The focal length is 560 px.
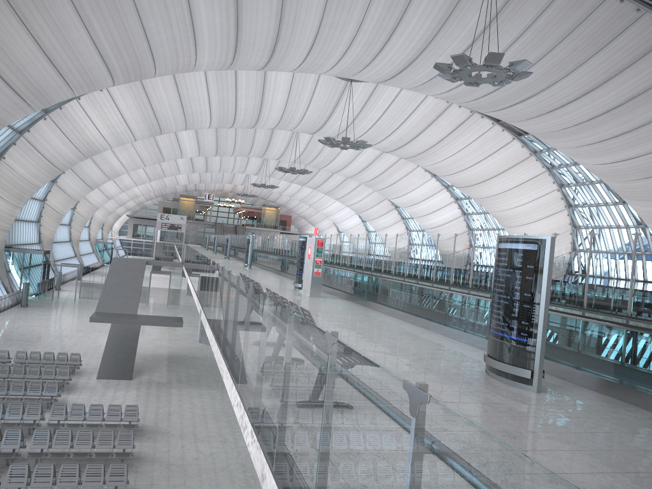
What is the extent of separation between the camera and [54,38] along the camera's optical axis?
77.6 ft

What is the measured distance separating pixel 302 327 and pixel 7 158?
43.1m

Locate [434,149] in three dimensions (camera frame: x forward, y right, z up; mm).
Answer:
(49713, 9558, 8381)

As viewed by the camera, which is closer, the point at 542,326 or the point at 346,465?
the point at 346,465

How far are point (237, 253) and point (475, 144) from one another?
22.2m

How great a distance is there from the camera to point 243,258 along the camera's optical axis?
141 ft

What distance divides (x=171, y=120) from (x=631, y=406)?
4268 centimetres

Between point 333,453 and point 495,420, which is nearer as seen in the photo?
point 333,453

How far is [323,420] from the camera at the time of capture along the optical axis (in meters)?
2.66

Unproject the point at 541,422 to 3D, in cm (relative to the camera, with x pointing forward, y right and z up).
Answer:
(546, 208, -172)

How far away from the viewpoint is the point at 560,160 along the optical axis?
46110mm

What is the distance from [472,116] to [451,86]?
12743 mm

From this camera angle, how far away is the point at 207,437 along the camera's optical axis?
1834cm

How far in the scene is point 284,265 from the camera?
27580mm

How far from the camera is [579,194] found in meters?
48.4

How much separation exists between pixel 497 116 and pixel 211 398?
86.6ft

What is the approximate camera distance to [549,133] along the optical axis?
121 ft

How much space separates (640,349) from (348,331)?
197 inches

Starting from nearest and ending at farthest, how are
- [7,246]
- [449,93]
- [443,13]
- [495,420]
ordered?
[495,420], [443,13], [449,93], [7,246]

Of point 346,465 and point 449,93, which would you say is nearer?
point 346,465

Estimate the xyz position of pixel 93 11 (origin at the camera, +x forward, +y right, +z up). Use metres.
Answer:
(23.22, -9.54, 9.60)

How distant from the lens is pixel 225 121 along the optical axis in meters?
46.9

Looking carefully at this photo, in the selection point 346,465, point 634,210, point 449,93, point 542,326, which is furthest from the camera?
point 634,210
